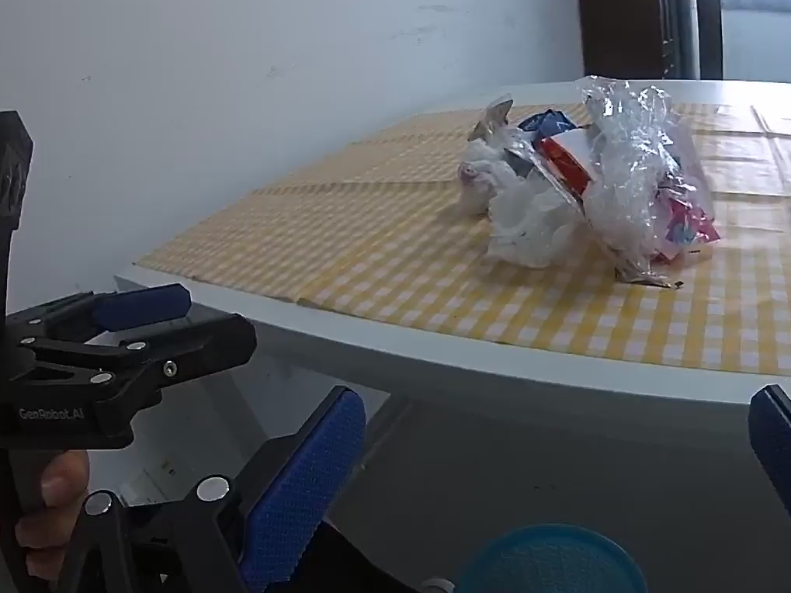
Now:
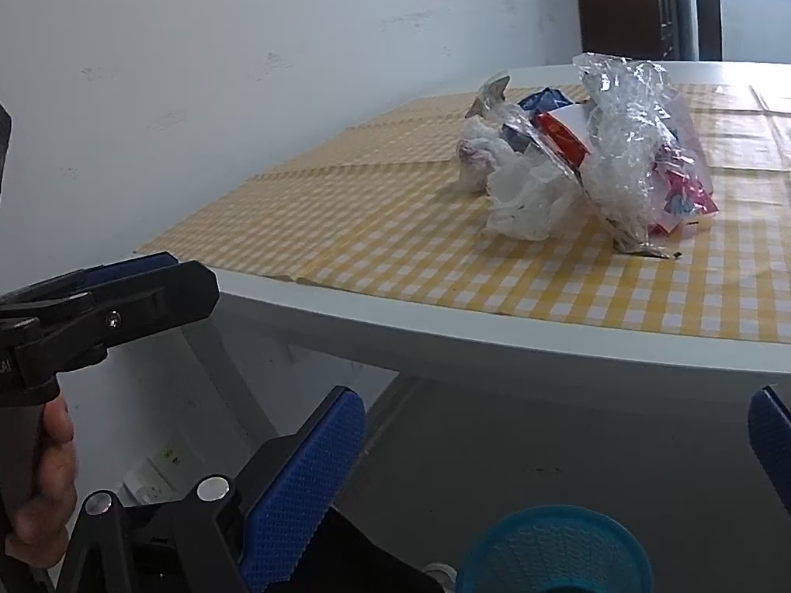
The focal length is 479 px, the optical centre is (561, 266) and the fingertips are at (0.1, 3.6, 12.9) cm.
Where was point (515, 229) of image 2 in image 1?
[516, 255]
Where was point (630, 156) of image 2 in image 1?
[633, 186]
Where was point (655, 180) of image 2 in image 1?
[658, 209]
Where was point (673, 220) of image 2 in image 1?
[675, 249]
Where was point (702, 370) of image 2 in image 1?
[703, 403]
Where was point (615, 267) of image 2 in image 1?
[617, 296]
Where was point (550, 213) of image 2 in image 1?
[552, 241]
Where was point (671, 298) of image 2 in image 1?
[673, 329]
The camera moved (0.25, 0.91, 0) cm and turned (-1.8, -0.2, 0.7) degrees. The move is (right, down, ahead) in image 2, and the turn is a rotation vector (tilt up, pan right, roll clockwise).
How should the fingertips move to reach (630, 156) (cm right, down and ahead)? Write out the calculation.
Match in image 1: (633, 186)
Lens distortion: small
Without the rotation = (633, 186) rotated by (1.8, 0.2, -0.7) degrees = (634, 170)
Disparity in y = 170 - 156 = 14 px
Pixels from centre = 170 - 266 = -96 px
Depth = (focal length * move down - pixels from centre * move ahead) / disparity = (479 * 0.91 - (-96) * 0) / 14 = (435.89 - 0) / 14 = 435.89 / 14 = 31.1 cm
Right of the camera ~ 4.6 cm
Down from the camera ~ -7.3 cm
From the fingertips = (right, down, depth) - fingertips = (4.6, -7.3, 31.1) - (0.1, 3.6, 12.9) = (4.5, -10.9, 18.2) cm
Between the fingers? no
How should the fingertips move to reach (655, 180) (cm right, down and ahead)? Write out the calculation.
Match in image 1: (658, 209)
Lens distortion: too large to triangulate
Depth ~ 35.6 cm
Right of the camera ~ 7.2 cm
Down from the camera ~ -6.6 cm
From the fingertips = (right, down, depth) - fingertips = (7.2, -6.6, 35.6) - (0.1, 3.6, 12.9) = (7.1, -10.2, 22.7) cm
Between the fingers? no
